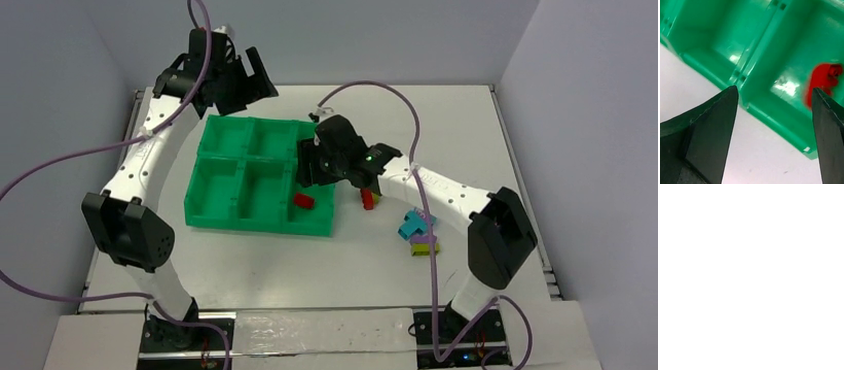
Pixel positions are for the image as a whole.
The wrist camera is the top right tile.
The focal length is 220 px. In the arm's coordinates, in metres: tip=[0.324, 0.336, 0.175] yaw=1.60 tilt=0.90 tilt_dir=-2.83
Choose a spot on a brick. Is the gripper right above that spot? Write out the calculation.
Brick: pixel (822, 81)
Where the gripper would land: (812, 77)
Error right in the image ~ 0.013 m
Error up in the image ~ -0.003 m
Image right, in the arm's axes = (cos(yaw), sin(yaw)) = (cos(1.60), sin(1.60)) = (-0.029, 1.000)
Image up, in the arm's axes = (-sin(yaw), cos(yaw)) = (-1.000, -0.029)
Move = error right * image right + error up * image up = 0.013 * (-0.029, 1.000) + (-0.003) * (-1.000, -0.029) = (0.003, 0.013) m
Goal = tip + move = (0.324, 0.336) + (0.003, 0.013) = (0.327, 0.349) m
Distance to move = sqrt(0.003**2 + 0.013**2) = 0.013 m
Lined up (within 0.02 m)? 0.013 < 0.02, so yes
